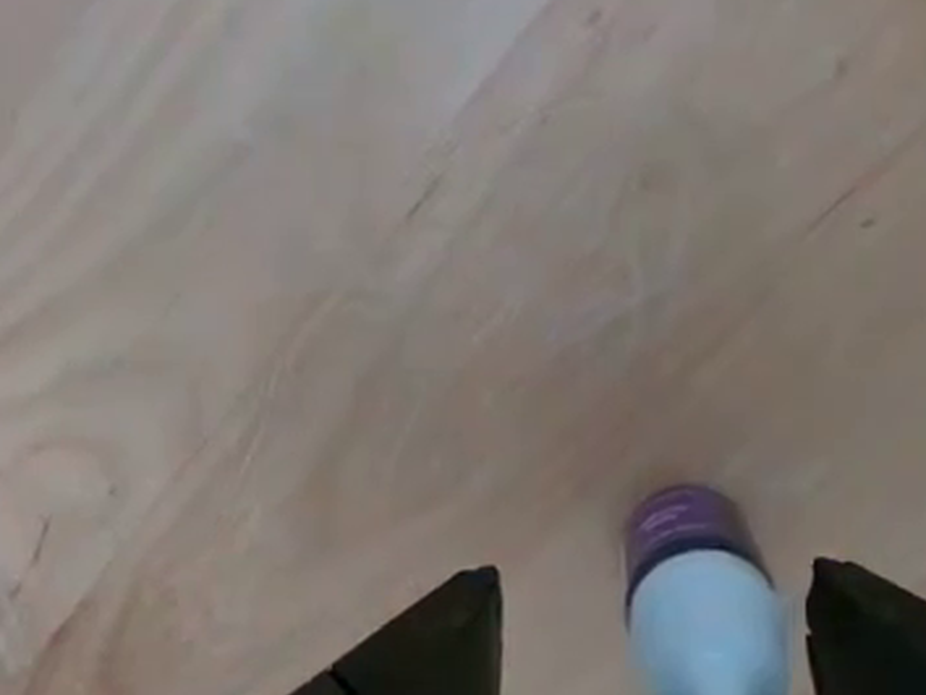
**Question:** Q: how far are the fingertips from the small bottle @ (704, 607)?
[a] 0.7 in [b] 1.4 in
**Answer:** a

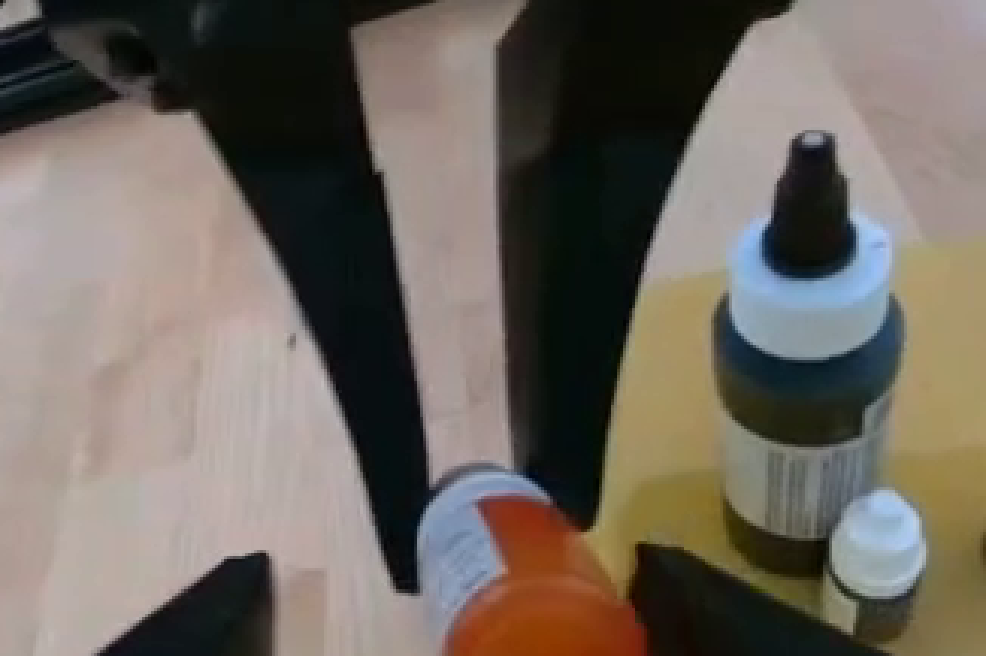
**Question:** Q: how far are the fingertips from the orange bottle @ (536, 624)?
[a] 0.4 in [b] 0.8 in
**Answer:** b

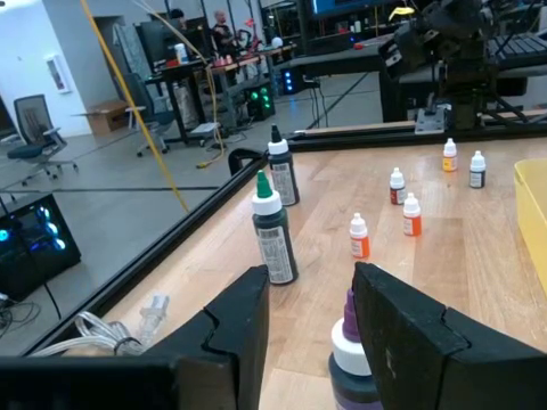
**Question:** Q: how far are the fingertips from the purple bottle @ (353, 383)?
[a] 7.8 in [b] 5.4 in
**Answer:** b

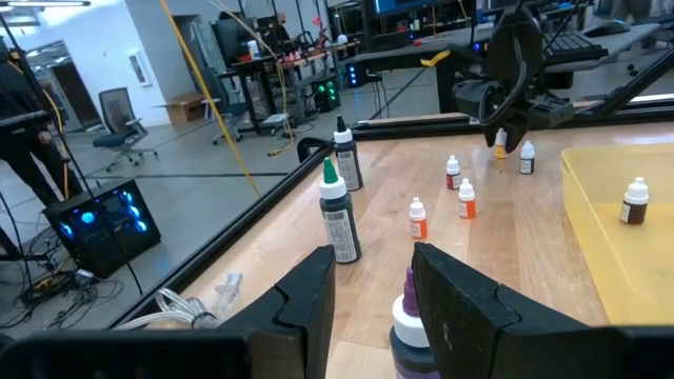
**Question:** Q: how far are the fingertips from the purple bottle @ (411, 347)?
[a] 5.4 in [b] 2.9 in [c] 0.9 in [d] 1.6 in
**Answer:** a

